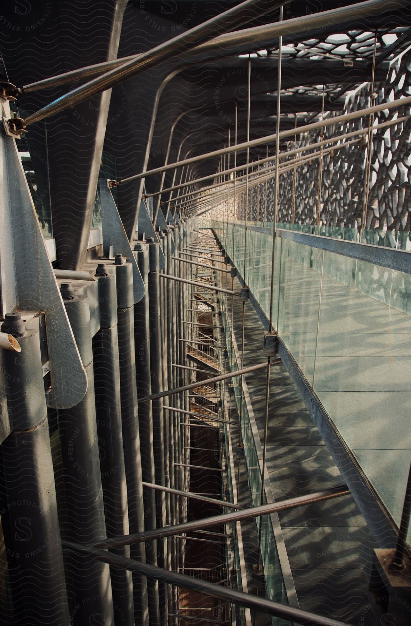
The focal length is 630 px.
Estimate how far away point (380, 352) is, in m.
3.558
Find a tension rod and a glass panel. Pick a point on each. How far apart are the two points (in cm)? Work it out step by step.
Tension rod: at (222, 518), depth ~ 432.5 cm
Glass panel: at (300, 302), depth ~ 475.7 cm
Offset in the image plane ~ 162.1 cm
Depth offset = 475.7 - 432.5 = 43.2 cm
Distance = sqrt(offset in the image plane**2 + depth offset**2) = sqrt(162.1**2 + 43.2**2) = 167.8 cm
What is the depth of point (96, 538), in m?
4.148
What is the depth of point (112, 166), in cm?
628.6
